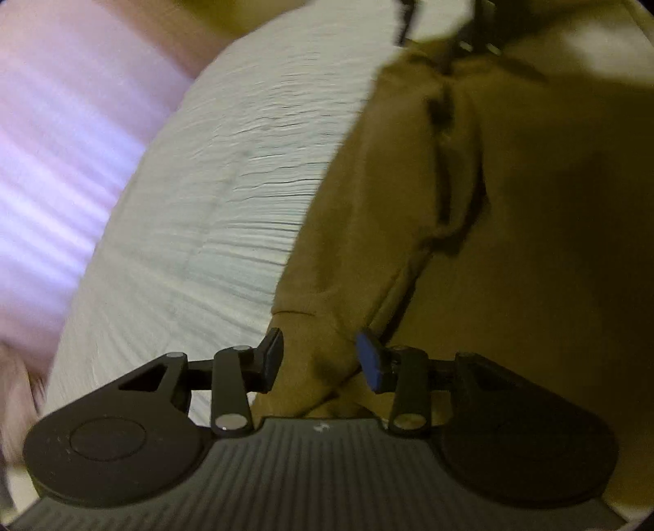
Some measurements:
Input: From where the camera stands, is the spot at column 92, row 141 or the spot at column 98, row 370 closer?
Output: The spot at column 98, row 370
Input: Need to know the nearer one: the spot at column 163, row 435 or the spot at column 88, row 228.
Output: The spot at column 163, row 435
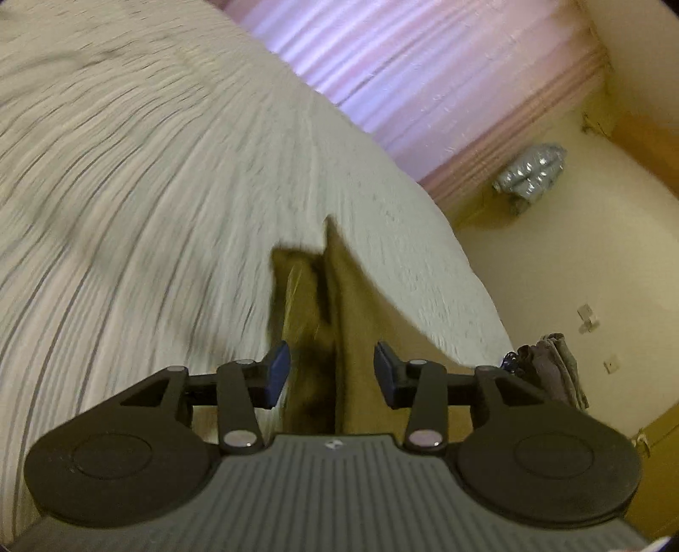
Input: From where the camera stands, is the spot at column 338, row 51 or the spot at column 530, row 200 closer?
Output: The spot at column 338, row 51
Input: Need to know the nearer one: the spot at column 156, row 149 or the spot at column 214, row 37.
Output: The spot at column 156, row 149
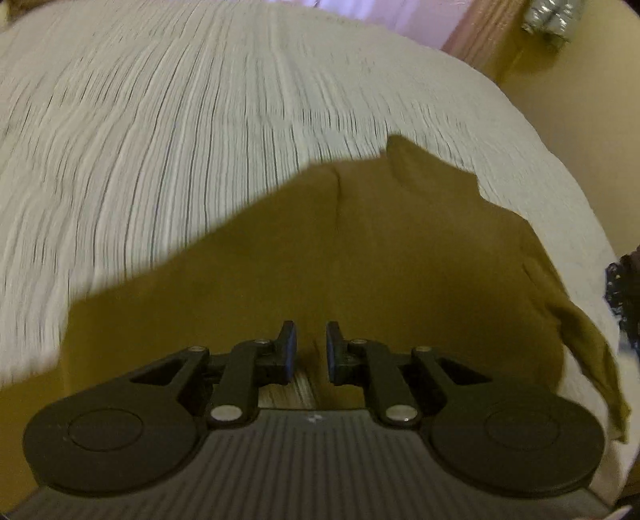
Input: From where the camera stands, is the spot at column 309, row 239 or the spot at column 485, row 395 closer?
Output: The spot at column 485, row 395
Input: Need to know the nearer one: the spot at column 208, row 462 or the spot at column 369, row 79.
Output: The spot at column 208, row 462
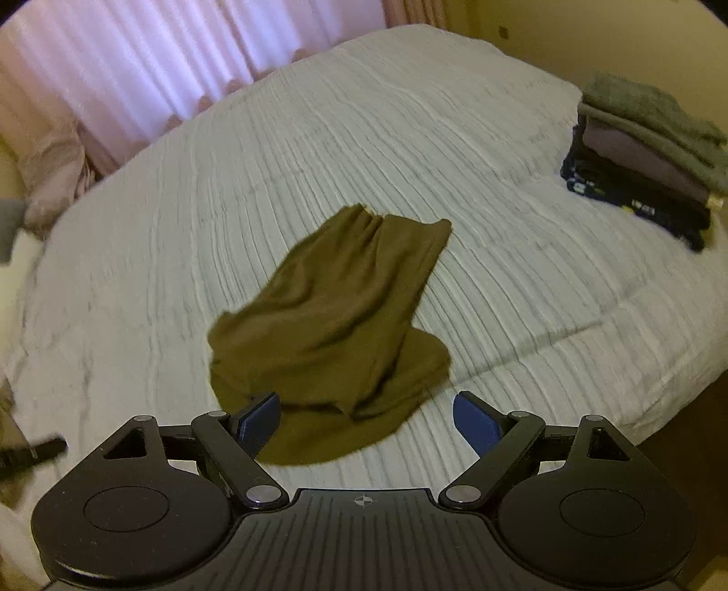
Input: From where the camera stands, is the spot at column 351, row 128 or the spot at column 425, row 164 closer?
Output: The spot at column 425, row 164
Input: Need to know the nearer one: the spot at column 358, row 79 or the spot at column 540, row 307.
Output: The spot at column 540, row 307
